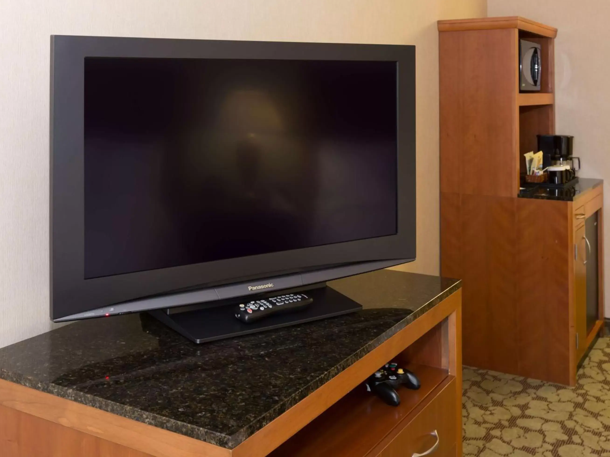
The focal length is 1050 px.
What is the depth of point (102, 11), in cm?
279.8
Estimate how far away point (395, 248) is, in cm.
310.4
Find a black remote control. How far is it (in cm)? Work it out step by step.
Location: (272, 307)
Edges: (236, 314), (313, 298)
Apparent size = sqrt((313 - 236)^2 + (314 - 298)^2) = 79 px
Actual size: about 20.6 cm
Distance = focal length * actual size / apparent size = 1050 * 20.6 / 79 = 273.8 cm
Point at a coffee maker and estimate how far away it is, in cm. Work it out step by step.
Location: (559, 159)
Edges: (550, 135), (568, 185)
Apparent size = sqrt((568 - 550)^2 + (185 - 135)^2) = 53 px
Actual size: about 23.9 cm
Distance = focal length * actual size / apparent size = 1050 * 23.9 / 53 = 473.5 cm
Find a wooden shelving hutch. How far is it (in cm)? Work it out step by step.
Location: (494, 213)
Edges: (477, 20), (533, 377)
Apparent size = sqrt((533 - 477)^2 + (377 - 20)^2) = 361 px
Actual size: about 153.3 cm
Distance = focal length * actual size / apparent size = 1050 * 153.3 / 361 = 445.9 cm
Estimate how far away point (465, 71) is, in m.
4.500
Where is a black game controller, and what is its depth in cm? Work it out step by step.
Location: (391, 383)
Edges: (367, 388), (417, 377)
Apparent size = sqrt((417 - 367)^2 + (388 - 377)^2) = 51 px
Actual size: about 14.7 cm
Distance = focal length * actual size / apparent size = 1050 * 14.7 / 51 = 302.6 cm
